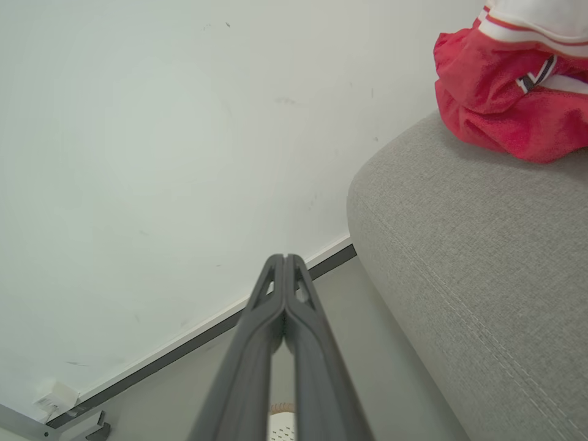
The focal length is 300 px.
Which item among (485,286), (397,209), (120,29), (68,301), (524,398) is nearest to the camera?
(524,398)

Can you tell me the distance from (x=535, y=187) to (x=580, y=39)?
9.9 cm

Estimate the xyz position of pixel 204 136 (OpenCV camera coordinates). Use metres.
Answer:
(-0.185, -0.172, 0.626)

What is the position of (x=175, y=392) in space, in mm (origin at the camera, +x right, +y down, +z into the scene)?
(-329, 477, 778)

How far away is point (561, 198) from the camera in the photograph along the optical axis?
8.22 inches

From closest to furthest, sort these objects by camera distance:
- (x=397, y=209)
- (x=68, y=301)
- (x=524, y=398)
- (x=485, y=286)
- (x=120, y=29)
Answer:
(x=524, y=398) → (x=485, y=286) → (x=397, y=209) → (x=120, y=29) → (x=68, y=301)

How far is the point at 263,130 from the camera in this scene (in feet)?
2.101

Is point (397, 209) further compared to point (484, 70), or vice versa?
point (397, 209)

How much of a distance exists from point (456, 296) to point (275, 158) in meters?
0.509

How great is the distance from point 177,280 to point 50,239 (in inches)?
11.70

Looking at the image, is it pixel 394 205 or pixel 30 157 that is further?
pixel 30 157

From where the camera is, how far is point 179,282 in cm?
76.6

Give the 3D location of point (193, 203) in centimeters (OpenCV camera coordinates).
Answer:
(-23.0, -3.8, 68.2)

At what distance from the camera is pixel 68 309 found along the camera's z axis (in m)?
0.746

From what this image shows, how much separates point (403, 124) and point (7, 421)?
1227 mm

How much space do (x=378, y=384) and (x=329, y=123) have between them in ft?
1.742

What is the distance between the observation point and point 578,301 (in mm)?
166

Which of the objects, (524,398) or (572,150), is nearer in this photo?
(524,398)

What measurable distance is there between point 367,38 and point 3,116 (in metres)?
0.710

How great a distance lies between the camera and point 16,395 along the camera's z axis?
0.849 meters

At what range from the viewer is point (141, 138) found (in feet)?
1.993

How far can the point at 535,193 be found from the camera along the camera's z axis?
22.5cm

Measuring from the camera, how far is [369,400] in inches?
20.05
